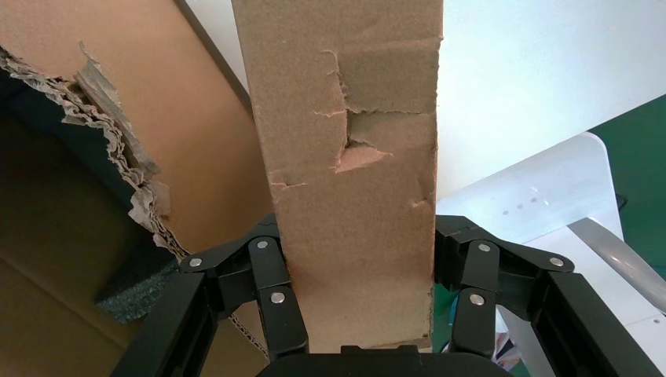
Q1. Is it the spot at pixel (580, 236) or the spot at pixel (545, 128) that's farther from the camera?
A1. spot at pixel (580, 236)

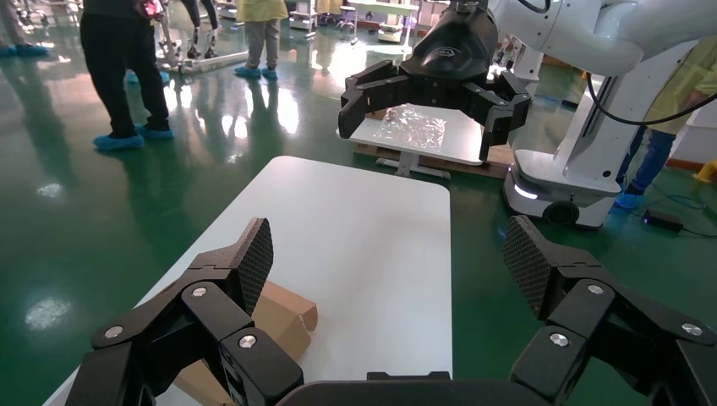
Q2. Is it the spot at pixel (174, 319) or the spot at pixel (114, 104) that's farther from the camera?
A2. spot at pixel (114, 104)

